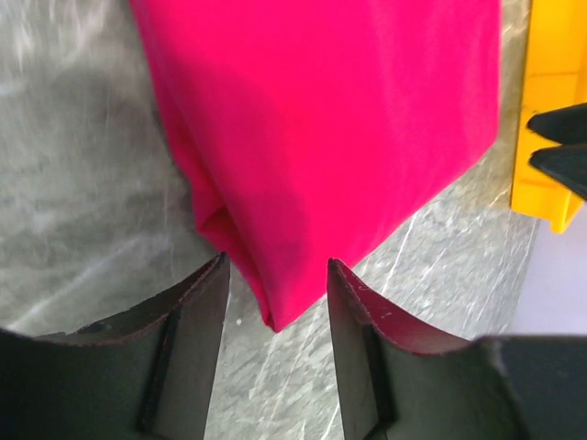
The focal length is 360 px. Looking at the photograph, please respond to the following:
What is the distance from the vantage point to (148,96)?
14.2 centimetres

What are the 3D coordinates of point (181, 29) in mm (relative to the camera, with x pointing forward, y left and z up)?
(125, 39, 68)

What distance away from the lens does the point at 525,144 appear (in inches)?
16.21

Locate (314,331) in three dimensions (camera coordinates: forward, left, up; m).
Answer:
(0.253, -0.015, -0.077)

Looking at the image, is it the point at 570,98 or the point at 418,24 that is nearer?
the point at 418,24

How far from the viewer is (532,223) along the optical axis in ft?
1.83

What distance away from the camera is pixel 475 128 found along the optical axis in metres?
0.26

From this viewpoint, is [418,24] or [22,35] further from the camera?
[418,24]

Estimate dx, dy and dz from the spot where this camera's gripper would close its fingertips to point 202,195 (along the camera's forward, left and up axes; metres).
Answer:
(0.009, 0.034, 0.029)

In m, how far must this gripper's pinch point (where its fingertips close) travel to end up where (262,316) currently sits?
0.06

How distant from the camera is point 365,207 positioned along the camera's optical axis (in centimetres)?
20.4

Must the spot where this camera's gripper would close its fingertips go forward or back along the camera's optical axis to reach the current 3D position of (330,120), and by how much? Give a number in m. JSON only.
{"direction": "forward", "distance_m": 0.024}

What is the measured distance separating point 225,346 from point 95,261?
0.09m

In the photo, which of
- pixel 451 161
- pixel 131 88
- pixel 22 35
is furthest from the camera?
pixel 451 161

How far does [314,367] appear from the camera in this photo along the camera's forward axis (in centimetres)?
26.4

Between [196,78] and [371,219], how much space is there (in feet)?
0.41

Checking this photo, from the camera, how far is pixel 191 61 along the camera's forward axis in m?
0.13

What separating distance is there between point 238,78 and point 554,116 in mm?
275

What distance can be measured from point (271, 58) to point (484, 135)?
205 millimetres

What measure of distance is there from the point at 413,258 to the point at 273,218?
7.78 inches

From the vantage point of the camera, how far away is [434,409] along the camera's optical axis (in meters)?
0.05

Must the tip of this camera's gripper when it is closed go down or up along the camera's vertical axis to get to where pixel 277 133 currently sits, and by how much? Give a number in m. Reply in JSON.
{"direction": "up", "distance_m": 0.057}

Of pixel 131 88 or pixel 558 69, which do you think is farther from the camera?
pixel 558 69

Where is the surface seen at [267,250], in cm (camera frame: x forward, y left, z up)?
(16.9, 1.2, -1.3)

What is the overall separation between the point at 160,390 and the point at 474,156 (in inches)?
10.74

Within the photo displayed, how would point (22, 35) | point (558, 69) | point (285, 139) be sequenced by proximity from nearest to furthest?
point (22, 35)
point (285, 139)
point (558, 69)

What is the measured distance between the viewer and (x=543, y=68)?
0.37 meters
